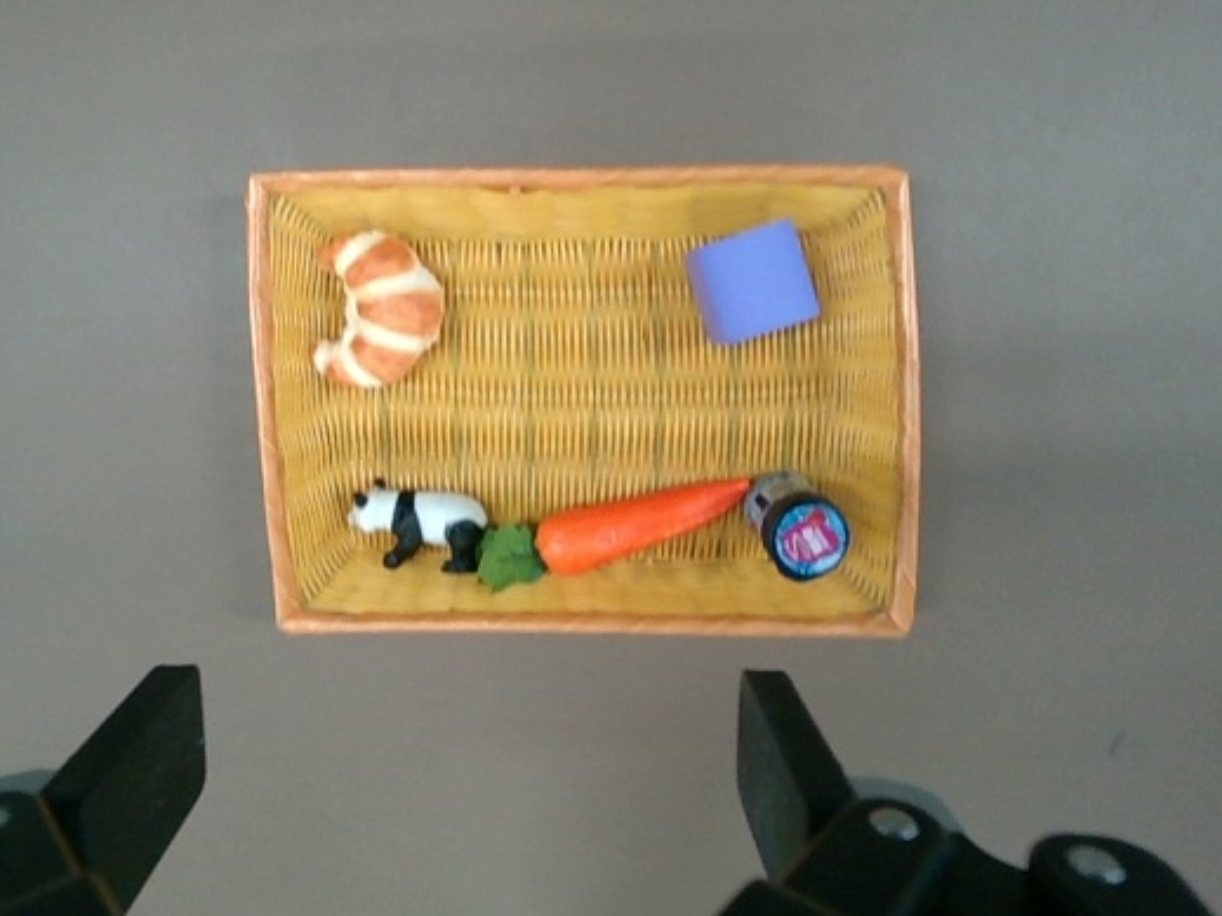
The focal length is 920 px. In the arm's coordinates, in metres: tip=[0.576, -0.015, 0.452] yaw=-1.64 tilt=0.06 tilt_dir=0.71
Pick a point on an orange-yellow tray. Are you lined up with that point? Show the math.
Orange-yellow tray: pixel (580, 177)
Where the gripper would land: (541, 441)
Gap right in the image: about 0.028 m
Gap up in the image: about 0.163 m
Image right, in the arm's axes = (cos(yaw), sin(yaw)) = (cos(-1.64), sin(-1.64)) = (-0.069, -0.998)
Image up, in the arm's axes = (-sin(yaw), cos(yaw)) = (0.998, -0.069)
Move = gap right * image right + gap up * image up = 0.028 * (-0.069, -0.998) + 0.163 * (0.998, -0.069) = (0.161, -0.039) m
Goal = tip + move = (0.576, -0.015) + (0.161, -0.039) = (0.737, -0.054) m
Distance to move = sqrt(0.161^2 + (-0.039)^2) = 0.166 m
Lined up (within 0.02 m)? 0.166 >= 0.02, so no
